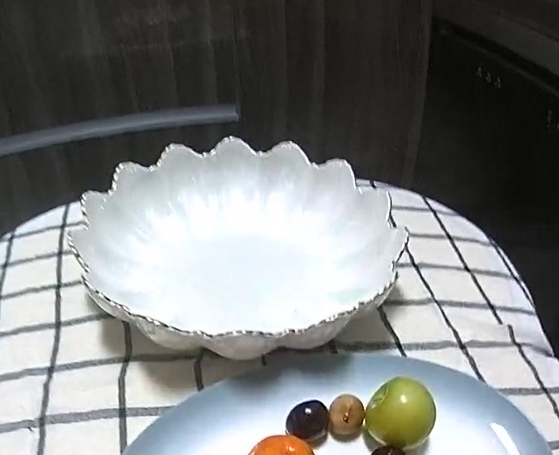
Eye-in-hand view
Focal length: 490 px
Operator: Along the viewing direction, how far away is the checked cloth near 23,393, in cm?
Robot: 32.2 cm
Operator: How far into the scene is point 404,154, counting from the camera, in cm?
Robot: 114.0 cm
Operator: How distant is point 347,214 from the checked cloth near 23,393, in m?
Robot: 0.343 m
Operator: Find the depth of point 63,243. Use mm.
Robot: 490 mm
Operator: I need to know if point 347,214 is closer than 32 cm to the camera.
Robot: no
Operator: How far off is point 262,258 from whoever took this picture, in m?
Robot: 0.474 m
